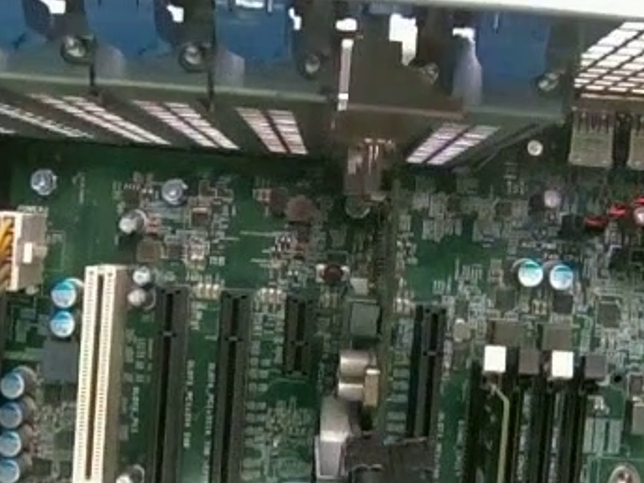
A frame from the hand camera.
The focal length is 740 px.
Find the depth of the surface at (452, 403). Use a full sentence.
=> Seen from the camera, the surface at (452, 403) lies at a depth of 235 mm.
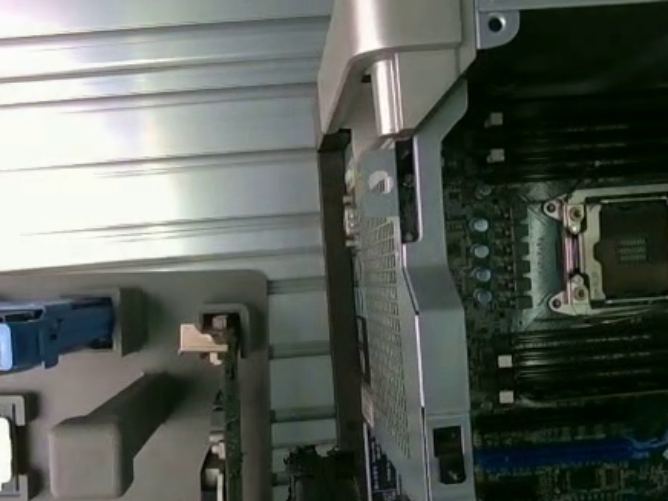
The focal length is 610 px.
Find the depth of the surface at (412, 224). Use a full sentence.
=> Seen from the camera, the surface at (412, 224) lies at a depth of 224 mm.
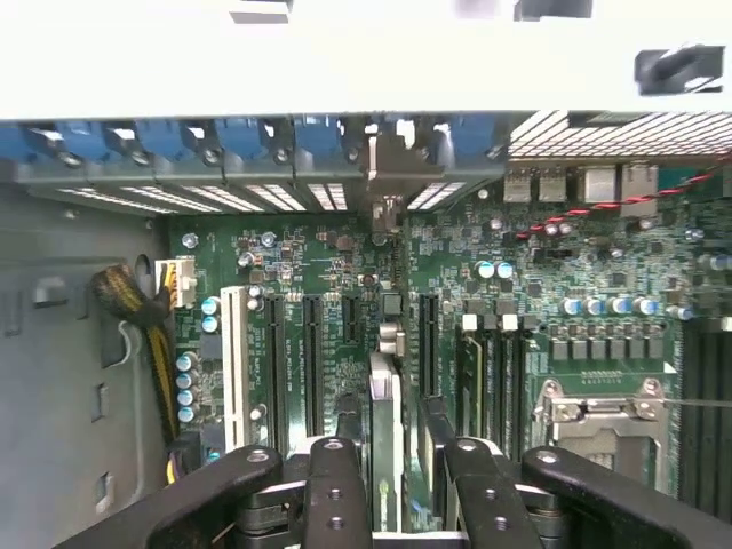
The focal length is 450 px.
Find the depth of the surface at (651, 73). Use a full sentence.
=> Seen from the camera, the surface at (651, 73) lies at a depth of 90 mm.
